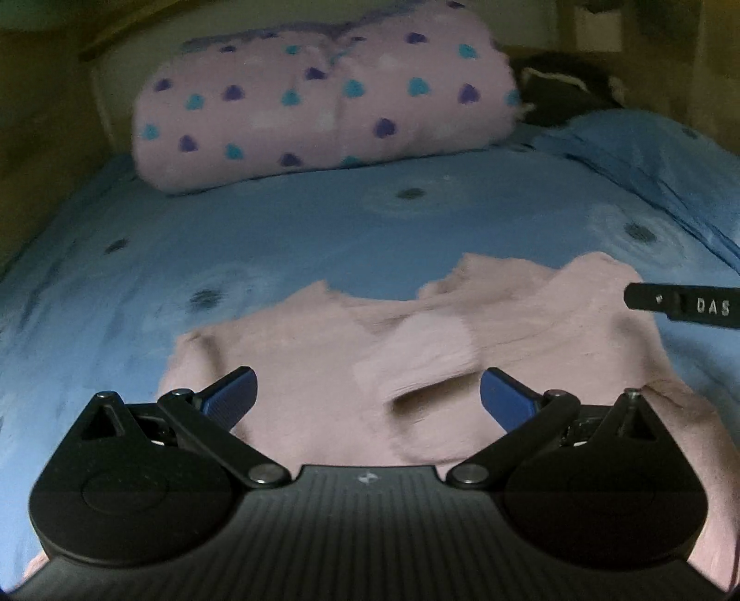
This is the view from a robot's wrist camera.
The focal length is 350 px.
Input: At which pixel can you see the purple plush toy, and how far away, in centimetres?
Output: I can't see the purple plush toy here.
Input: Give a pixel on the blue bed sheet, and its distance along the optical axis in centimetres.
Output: column 323, row 222, 50.7 centimetres
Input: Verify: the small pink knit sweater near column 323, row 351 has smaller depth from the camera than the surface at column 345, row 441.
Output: No.
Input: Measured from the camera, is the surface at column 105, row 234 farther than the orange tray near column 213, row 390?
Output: The camera can't see the orange tray from here.
